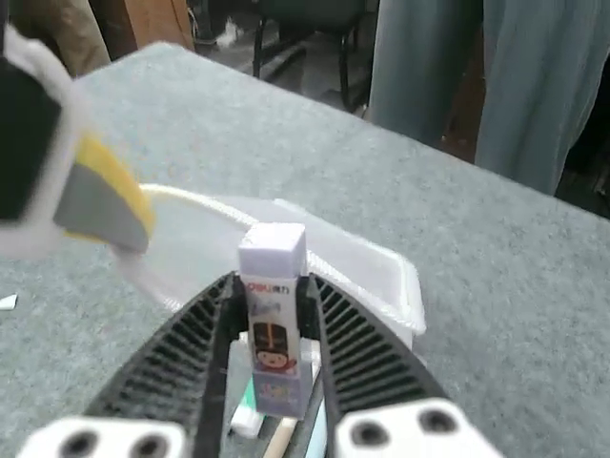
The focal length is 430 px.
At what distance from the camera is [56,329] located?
0.356 metres

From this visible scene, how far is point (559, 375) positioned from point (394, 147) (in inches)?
12.14

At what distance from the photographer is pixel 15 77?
0.099 meters

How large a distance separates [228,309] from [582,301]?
0.385 metres

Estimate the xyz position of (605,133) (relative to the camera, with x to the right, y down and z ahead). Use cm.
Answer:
(92.8, -27.5, 131.2)

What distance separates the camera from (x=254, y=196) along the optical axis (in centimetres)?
47.5

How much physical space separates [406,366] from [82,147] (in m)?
0.099

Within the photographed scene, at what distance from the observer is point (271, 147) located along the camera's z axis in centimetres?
53.9

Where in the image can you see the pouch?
[315, 253]

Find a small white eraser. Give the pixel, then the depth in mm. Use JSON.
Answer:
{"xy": [274, 323], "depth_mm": 137}

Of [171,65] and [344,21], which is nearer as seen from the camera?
[171,65]

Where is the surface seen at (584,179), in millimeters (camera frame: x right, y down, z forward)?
(952, -147, 1450)

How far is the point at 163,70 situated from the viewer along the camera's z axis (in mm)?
675

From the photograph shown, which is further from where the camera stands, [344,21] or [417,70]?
[344,21]

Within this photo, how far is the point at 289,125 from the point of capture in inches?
22.60

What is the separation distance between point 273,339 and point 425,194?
38.1 cm

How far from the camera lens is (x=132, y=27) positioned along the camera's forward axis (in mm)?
1562

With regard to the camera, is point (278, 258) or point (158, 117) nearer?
point (278, 258)

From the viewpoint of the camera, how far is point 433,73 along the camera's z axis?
0.794 meters
